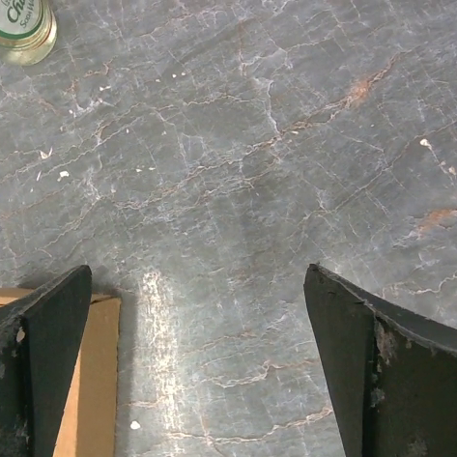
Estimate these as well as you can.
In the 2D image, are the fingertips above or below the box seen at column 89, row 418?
In the 2D image, the fingertips are above the box seen at column 89, row 418.
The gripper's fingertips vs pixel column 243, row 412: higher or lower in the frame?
The gripper's fingertips are higher in the frame.
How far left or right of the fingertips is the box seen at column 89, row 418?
Around 3 in left.
